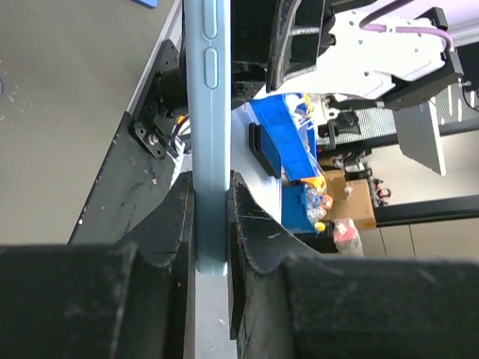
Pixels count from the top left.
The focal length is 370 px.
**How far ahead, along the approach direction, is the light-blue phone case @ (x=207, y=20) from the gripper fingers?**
About 0.6 centimeters along the axis.

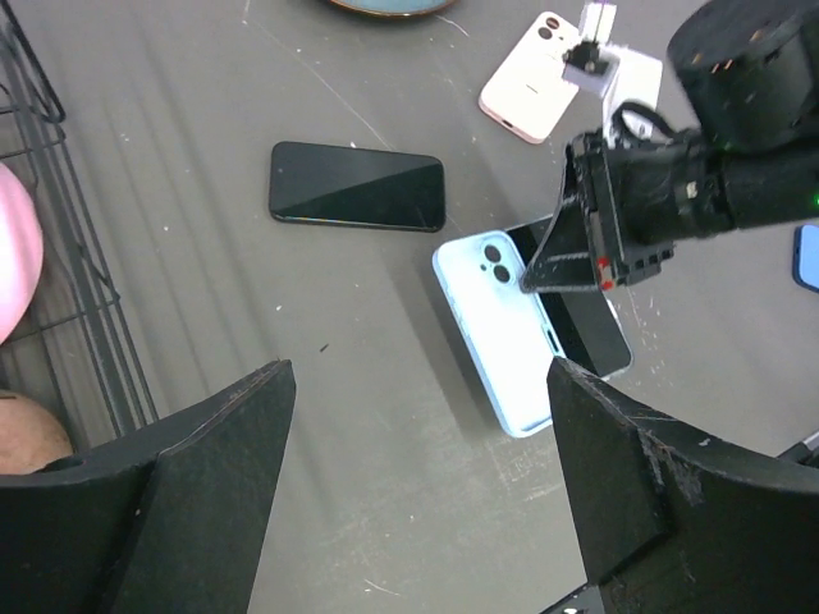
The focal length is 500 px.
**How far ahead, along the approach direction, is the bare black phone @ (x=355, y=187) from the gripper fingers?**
About 26.6 centimeters along the axis.

